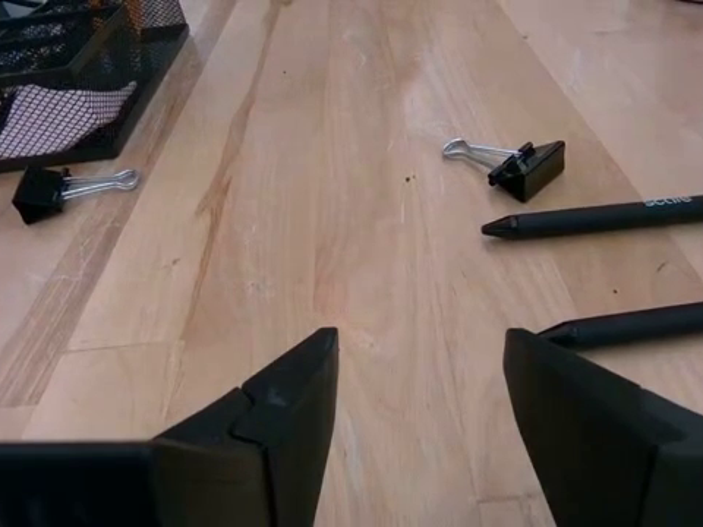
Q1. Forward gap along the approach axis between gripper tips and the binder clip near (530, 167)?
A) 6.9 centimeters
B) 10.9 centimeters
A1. B) 10.9 centimeters

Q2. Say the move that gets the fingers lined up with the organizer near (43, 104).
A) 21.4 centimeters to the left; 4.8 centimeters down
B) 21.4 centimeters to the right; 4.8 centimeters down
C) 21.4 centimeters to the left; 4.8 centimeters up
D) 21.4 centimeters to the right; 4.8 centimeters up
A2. C) 21.4 centimeters to the left; 4.8 centimeters up

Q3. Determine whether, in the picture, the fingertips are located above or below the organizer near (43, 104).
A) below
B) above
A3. A) below

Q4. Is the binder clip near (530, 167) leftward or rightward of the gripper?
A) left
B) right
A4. B) right

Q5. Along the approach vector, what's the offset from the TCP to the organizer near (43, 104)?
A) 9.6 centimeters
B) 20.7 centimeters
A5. B) 20.7 centimeters

